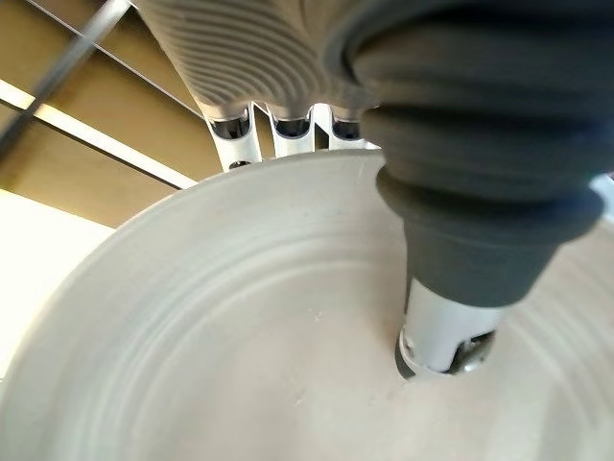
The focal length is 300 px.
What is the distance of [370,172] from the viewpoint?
9.9 centimetres

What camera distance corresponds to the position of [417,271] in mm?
77

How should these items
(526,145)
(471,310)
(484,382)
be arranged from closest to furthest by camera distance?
(526,145) → (471,310) → (484,382)

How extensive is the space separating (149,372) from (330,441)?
0.206ft

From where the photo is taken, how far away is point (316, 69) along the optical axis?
0.073 m

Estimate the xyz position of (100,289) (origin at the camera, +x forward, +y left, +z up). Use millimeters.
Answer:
(88, 62, -12)

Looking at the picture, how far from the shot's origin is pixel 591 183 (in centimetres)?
5.6

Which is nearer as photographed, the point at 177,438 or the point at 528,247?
the point at 528,247

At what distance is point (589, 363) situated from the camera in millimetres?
98

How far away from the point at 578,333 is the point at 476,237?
7.2 cm

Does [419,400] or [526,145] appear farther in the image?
[419,400]

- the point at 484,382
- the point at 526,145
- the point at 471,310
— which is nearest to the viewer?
the point at 526,145

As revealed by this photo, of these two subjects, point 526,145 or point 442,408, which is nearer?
point 526,145

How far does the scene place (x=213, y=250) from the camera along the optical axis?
9.9 cm

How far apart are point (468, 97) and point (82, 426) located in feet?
0.407

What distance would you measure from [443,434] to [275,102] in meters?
0.119

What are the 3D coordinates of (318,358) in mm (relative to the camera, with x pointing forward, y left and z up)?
(107, -2, -40)

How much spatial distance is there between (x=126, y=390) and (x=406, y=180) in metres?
0.103

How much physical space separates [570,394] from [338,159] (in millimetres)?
108

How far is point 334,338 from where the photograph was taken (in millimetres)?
110

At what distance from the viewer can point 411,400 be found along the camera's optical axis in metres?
0.101

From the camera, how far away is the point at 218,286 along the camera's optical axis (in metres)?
0.105

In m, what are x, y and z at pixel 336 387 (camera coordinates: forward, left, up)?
(0.102, -0.008, -0.048)
